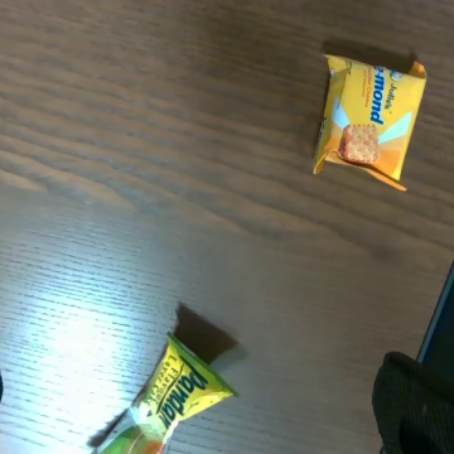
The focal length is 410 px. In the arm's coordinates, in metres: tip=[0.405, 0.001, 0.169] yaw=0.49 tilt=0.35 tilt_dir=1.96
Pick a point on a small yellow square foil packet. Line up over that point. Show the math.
Small yellow square foil packet: at (371, 116)
Where the gripper would land: (173, 250)
Gap right in the picture ≈ 0.114 m
Gap up in the picture ≈ 0.083 m
Picture right, in the arm's axes = (cos(yaw), sin(yaw)) = (cos(0.49), sin(0.49)) = (0.882, 0.471)
Picture up, in the arm's axes = (-sin(yaw), cos(yaw)) = (-0.471, 0.882)
Move = gap right × picture right + gap up × picture up = 0.114 × (0.882, 0.471) + 0.083 × (-0.471, 0.882) = (0.061, 0.127) m
New position = tip + move = (0.405, 0.001) + (0.061, 0.127) = (0.466, 0.128) m
Distance to move = √(0.061² + 0.127²) = 0.141 m
Lined up before moving (within 0.02 m)? 0.141 ≥ 0.02, so no
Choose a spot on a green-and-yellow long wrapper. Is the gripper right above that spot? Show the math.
Green-and-yellow long wrapper: at (175, 402)
Where the gripper would land: (173, 250)
Gap right in the picture ≈ 0.002 m
Gap up in the picture ≈ -0.090 m
Picture right, in the arm's axes = (cos(yaw), sin(yaw)) = (cos(0.49), sin(0.49)) = (0.882, 0.471)
Picture up, in the arm's axes = (-sin(yaw), cos(yaw)) = (-0.471, 0.882)
Move = gap right × picture right + gap up × picture up = 0.002 × (0.882, 0.471) + (-0.090) × (-0.471, 0.882) = (0.044, -0.078) m
New position = tip + move = (0.405, 0.001) + (0.044, -0.078) = (0.449, -0.077) m
Distance to move = √(0.044² + (-0.078)²) = 0.090 m
Lined up (within 0.02 m)? 0.090 ≥ 0.02, so no
